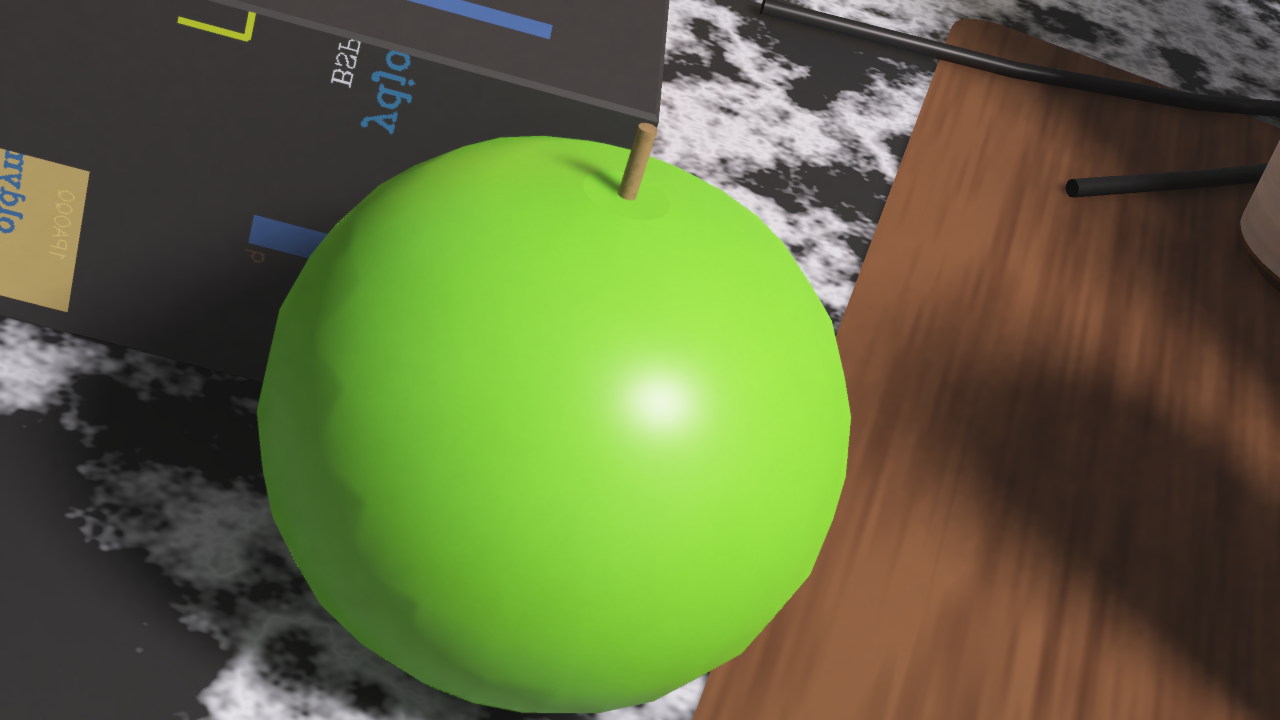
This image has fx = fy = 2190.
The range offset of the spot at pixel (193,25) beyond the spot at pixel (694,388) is 54 millimeters.
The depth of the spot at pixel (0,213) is 342 millimeters.
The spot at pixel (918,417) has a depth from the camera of 403 millimeters.
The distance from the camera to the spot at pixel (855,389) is 405 millimeters.
